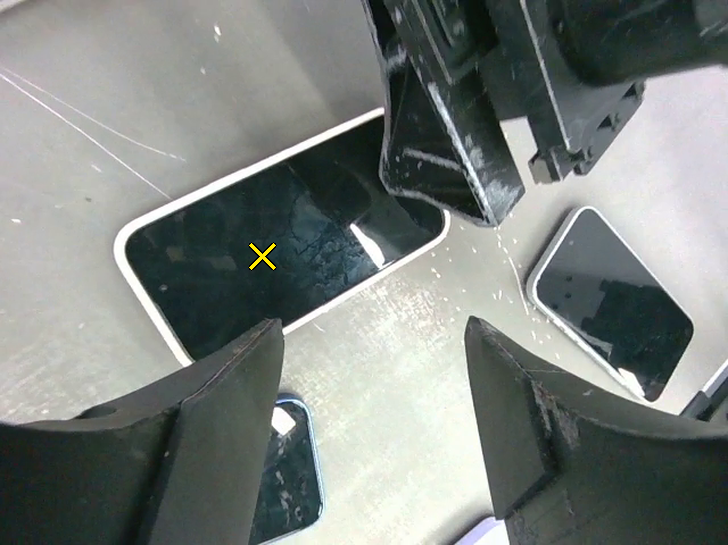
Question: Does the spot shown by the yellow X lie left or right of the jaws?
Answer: The answer is left.

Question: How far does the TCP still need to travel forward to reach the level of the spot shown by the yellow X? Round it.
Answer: Roughly 6 cm ahead of the tips.

